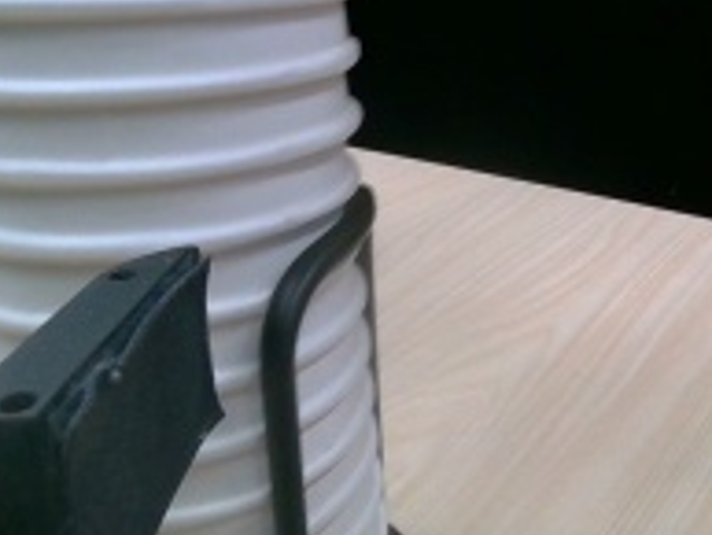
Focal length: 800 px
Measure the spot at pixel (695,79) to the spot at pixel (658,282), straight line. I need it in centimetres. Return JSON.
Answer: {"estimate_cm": 43.0}
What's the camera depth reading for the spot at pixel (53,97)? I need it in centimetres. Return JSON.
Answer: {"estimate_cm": 12.7}
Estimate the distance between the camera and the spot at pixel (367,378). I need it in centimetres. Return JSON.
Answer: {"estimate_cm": 19.2}
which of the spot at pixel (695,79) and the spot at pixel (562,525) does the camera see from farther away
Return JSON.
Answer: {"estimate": "spot at pixel (695,79)"}
